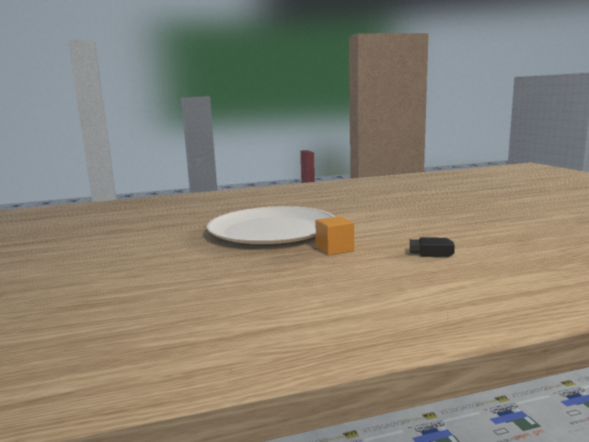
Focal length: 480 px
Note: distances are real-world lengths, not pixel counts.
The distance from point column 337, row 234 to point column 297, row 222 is 12.5 cm.
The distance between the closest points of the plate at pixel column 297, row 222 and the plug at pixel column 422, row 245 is 9.1 cm.
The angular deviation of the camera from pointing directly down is 75°.
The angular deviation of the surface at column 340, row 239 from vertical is 0°.
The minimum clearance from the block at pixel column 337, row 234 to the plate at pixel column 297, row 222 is 0.8 cm.
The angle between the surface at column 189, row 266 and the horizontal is 0°.
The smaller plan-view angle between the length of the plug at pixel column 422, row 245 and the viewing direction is 79°.
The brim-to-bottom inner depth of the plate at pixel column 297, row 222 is 0.9 cm.
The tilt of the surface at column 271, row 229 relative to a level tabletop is 0°.
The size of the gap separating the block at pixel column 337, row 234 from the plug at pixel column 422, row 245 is 5.5 cm.
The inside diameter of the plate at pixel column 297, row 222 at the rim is 14.7 cm.
